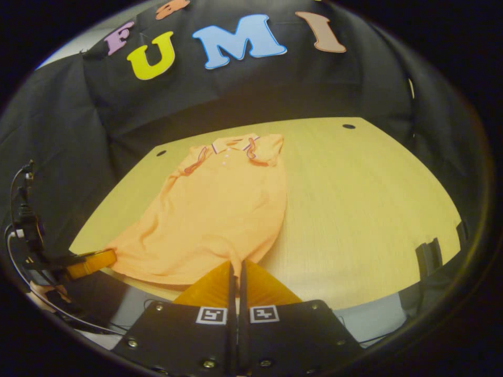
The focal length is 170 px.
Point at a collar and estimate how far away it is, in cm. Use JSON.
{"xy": [236, 142], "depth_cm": 56.7}
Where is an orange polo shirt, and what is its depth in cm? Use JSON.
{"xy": [208, 224], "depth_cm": 30.2}
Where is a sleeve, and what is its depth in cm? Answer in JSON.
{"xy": [269, 143], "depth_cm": 49.2}
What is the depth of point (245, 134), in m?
0.600
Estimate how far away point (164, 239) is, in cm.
29.1
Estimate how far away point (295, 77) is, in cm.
49.8
